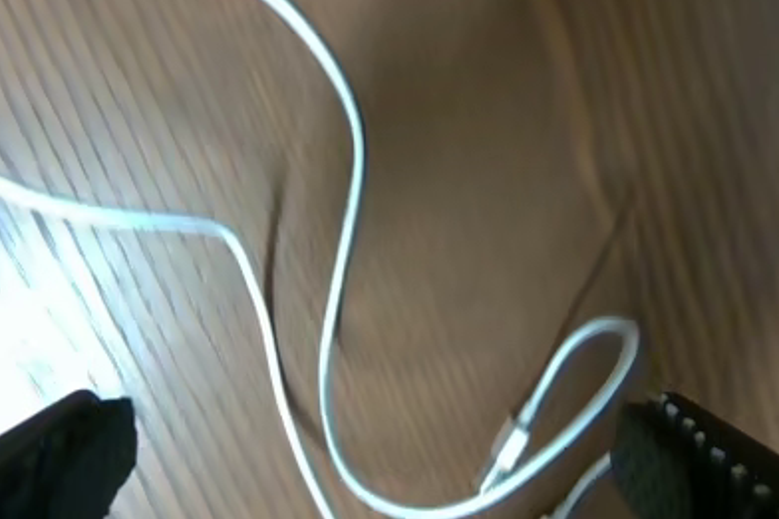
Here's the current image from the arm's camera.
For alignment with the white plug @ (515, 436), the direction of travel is right.
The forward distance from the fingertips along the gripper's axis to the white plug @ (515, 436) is 103 mm.
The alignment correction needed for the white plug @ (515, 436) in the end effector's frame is 50 mm right and 108 mm down.
